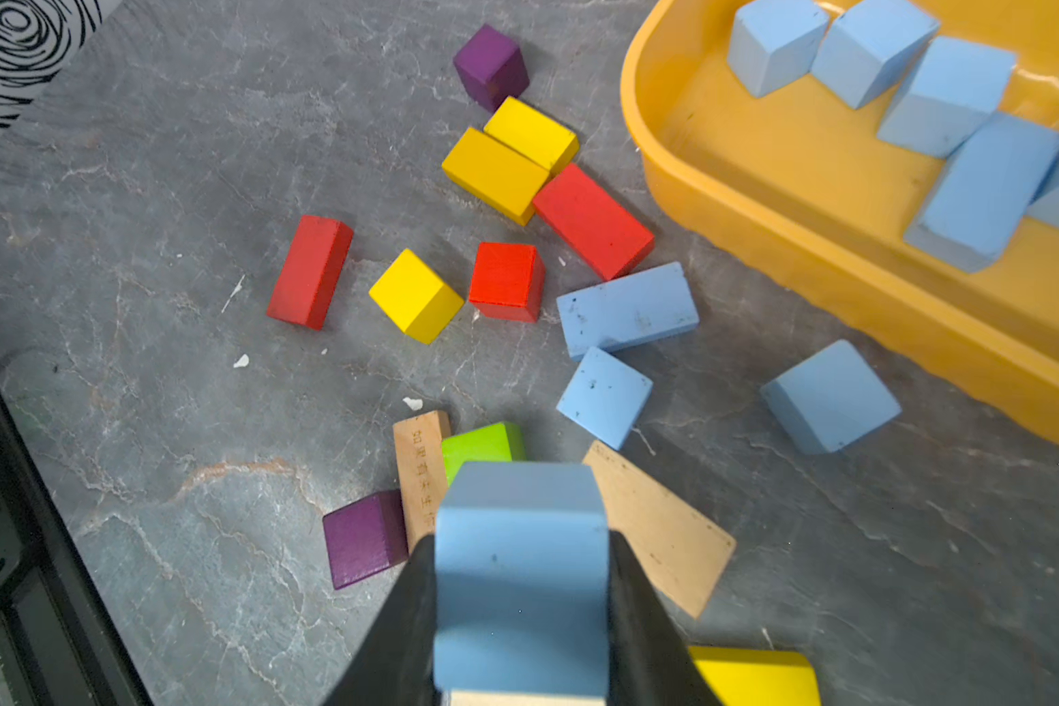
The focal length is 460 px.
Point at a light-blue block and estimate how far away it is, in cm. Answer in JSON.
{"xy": [520, 516], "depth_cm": 7.9}
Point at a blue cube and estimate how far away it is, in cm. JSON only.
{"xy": [965, 224], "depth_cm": 18.4}
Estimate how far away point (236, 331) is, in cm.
28.2
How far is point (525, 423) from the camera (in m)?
0.223
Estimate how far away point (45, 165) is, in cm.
37.9
